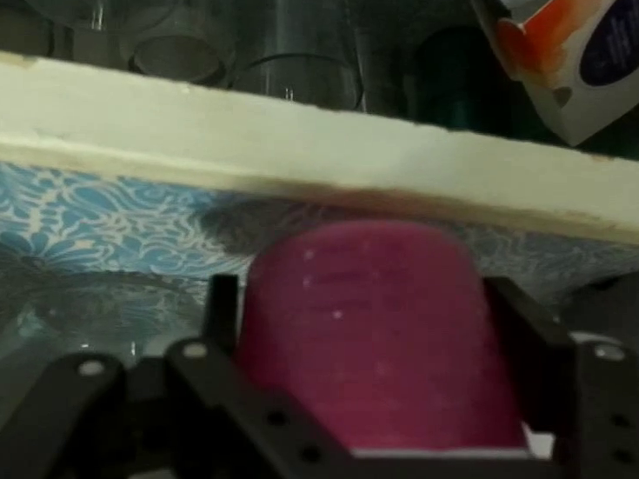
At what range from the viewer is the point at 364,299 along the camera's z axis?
134mm

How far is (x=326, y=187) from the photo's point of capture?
15.4 centimetres

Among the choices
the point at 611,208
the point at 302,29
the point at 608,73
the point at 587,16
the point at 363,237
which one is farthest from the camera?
the point at 302,29

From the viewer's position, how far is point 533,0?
0.348 m

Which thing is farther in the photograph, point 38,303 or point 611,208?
point 38,303

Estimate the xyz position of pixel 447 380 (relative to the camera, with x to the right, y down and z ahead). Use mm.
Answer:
(24, 27, 128)

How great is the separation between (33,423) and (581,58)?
0.307 m

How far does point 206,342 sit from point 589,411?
6.6 centimetres

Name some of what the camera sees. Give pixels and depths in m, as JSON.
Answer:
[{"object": "pink cup", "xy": [383, 360], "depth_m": 0.127}, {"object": "shelf", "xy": [199, 129], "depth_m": 0.142}]

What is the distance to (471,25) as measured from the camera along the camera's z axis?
56.4cm

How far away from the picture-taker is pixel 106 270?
19.8 cm

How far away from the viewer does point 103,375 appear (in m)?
0.107

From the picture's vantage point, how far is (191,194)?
0.152m

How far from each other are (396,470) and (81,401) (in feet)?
0.166

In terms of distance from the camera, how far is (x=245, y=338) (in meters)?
0.143

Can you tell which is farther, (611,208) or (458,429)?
(611,208)

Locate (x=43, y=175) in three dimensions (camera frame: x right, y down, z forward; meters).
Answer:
(-0.063, -0.015, 0.138)

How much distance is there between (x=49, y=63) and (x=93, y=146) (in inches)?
0.83
